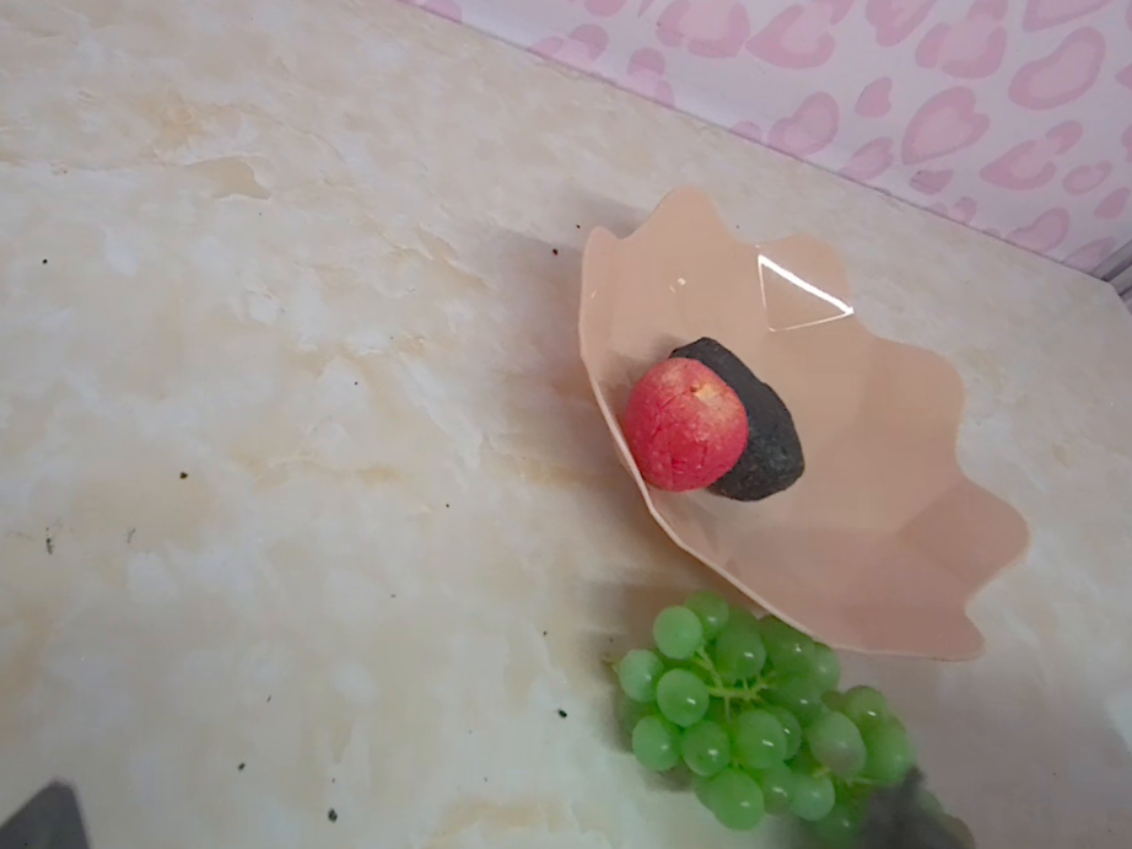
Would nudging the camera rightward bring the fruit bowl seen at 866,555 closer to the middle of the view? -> yes
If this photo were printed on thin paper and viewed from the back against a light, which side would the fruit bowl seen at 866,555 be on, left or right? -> left
